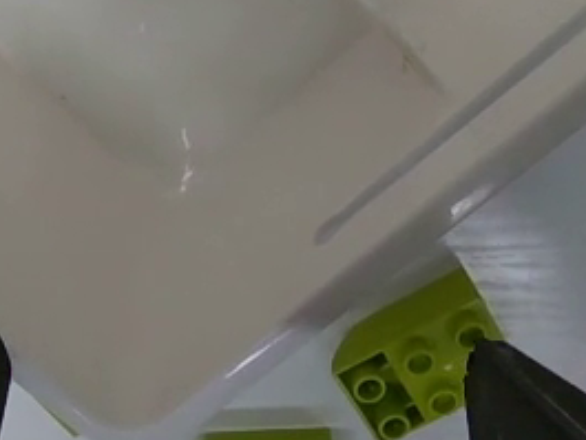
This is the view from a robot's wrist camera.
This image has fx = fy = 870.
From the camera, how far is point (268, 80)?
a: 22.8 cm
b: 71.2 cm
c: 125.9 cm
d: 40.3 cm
a: 22.8 cm
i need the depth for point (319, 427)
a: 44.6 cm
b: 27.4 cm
b: 27.4 cm
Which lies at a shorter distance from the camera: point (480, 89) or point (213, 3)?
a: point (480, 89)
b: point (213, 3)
a: point (480, 89)
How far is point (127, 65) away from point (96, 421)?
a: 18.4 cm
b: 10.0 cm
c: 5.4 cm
b: 10.0 cm
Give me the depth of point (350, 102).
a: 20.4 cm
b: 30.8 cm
a: 20.4 cm
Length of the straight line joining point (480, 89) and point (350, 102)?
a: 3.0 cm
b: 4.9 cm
b: 4.9 cm
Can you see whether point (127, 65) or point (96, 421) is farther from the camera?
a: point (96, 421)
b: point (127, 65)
b: point (127, 65)
